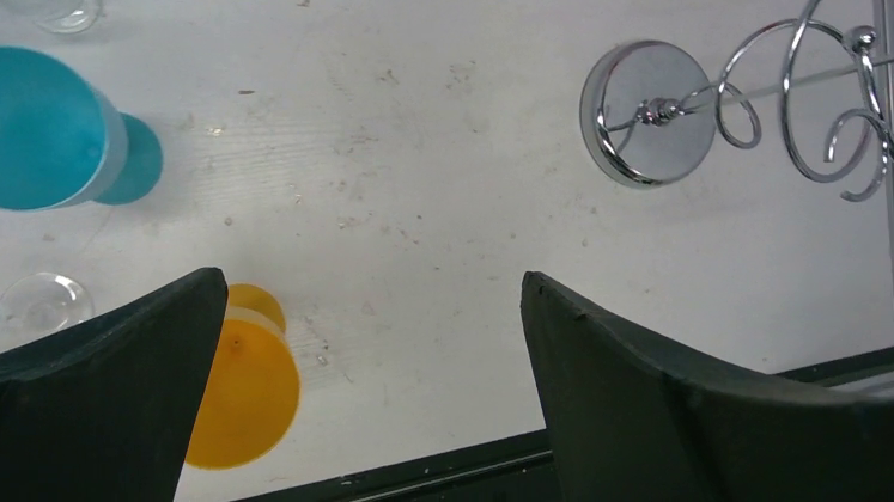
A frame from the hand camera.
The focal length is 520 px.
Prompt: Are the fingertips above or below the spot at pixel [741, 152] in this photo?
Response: In the photo, the fingertips are below the spot at pixel [741, 152].

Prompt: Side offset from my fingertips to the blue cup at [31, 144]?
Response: I'd say 0.180 meters left.

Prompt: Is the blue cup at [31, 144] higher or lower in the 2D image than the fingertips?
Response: In the 2D image, the blue cup at [31, 144] appears higher than the fingertips.

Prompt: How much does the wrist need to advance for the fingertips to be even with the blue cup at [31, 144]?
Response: Approximately 0.114 meters.

